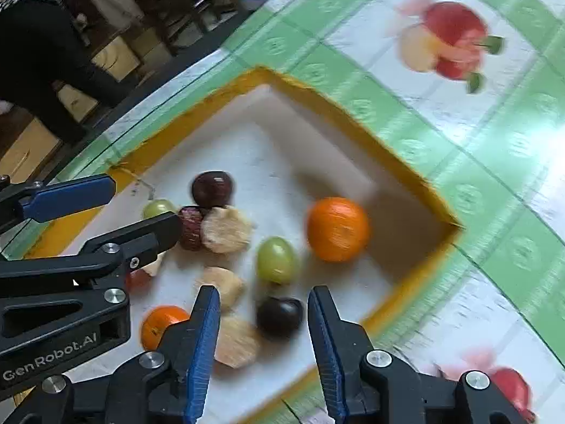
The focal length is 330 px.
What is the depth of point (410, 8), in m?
0.224
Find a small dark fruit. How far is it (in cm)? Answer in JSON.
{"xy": [279, 314], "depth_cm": 17.0}
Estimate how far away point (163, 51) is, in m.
1.630
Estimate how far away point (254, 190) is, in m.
0.228
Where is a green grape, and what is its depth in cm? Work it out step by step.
Position in the image: (277, 258)
Edges: (276, 236), (276, 285)
Span in pixels = 285 − 236 = 49 px
Real span ≈ 2.8 cm
Depth = focal length × real span / span in pixels = 330 × 2.8 / 49 = 18.9 cm
